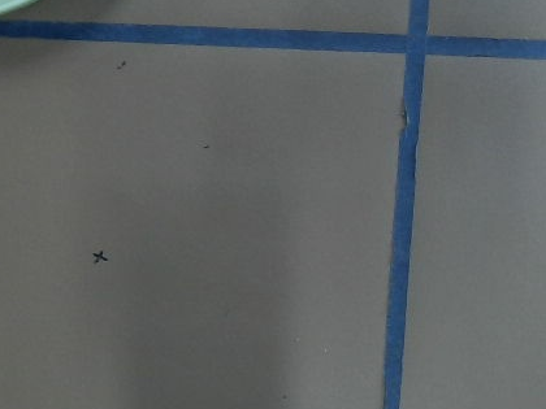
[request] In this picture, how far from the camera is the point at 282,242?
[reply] 33.0 cm
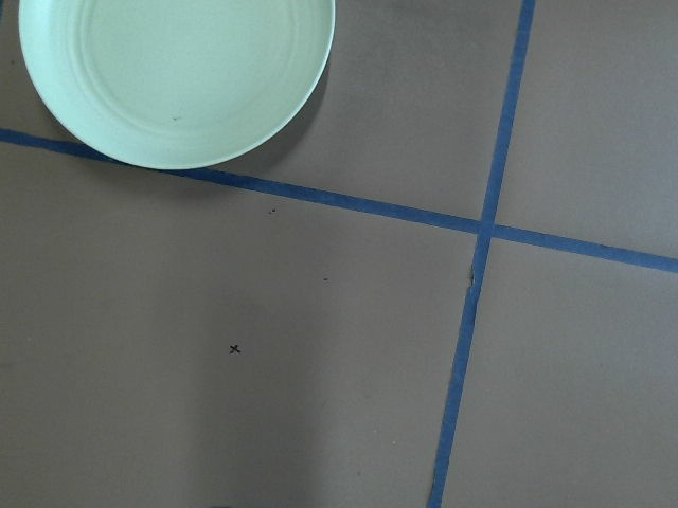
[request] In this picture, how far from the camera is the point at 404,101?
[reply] 37.3 cm
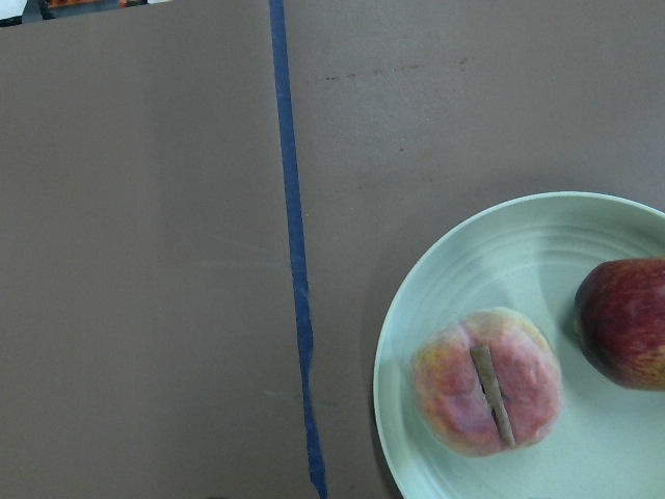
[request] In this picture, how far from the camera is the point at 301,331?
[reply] 31.4 cm
